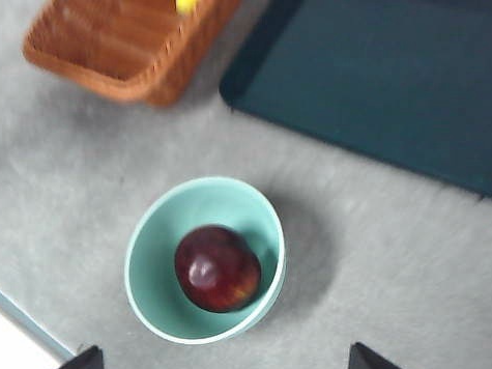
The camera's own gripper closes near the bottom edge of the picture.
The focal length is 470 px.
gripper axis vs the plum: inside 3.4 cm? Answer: no
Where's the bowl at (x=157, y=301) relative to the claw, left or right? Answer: left
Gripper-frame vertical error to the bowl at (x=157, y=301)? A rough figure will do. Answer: down: 9 cm
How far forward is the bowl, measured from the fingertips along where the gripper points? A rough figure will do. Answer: around 21 cm
